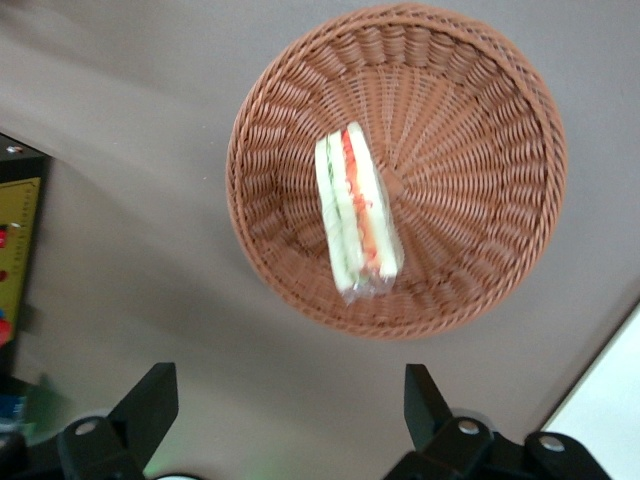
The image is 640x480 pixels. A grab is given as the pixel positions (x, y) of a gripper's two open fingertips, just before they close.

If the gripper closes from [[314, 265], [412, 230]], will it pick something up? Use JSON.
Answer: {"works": true}

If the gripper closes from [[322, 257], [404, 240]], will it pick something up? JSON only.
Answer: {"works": true}

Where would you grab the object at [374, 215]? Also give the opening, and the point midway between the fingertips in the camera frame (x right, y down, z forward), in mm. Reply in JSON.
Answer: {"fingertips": [[312, 256], [412, 233]], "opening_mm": 82, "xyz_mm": [31, 0, 311]}

